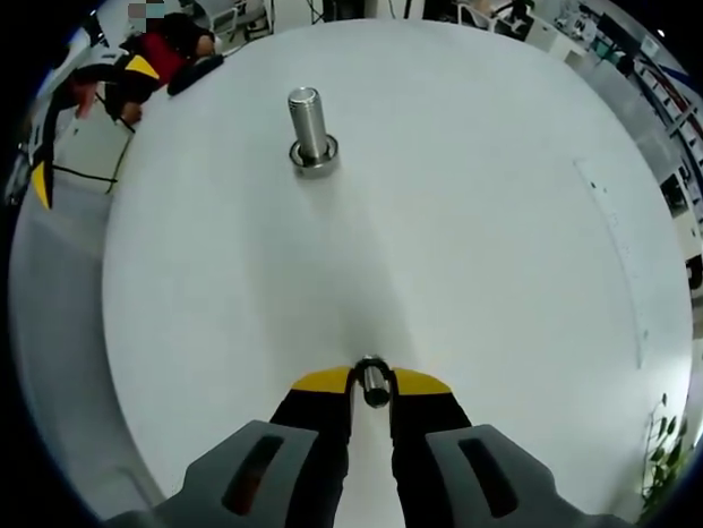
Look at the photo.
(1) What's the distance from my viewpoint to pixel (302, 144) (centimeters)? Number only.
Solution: 14.5
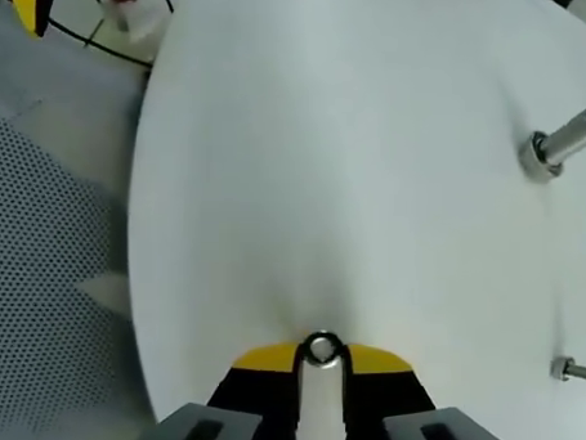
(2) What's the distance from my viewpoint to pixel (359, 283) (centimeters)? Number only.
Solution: 12.2
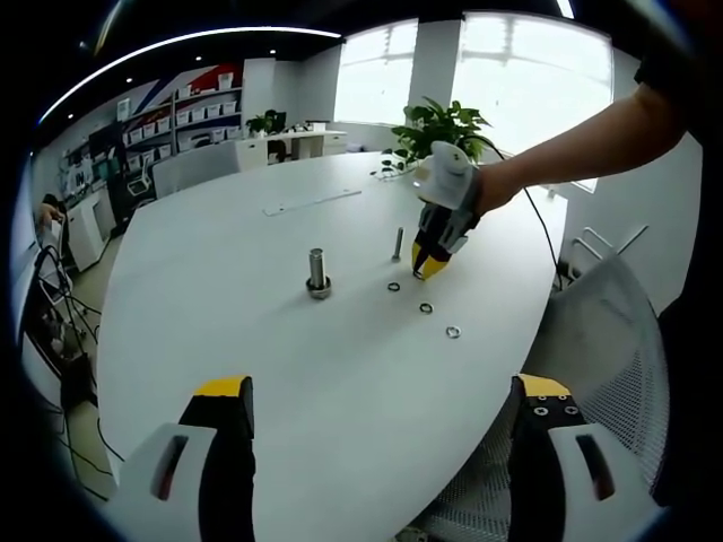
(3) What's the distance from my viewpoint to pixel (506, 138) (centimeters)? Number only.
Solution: 177.8
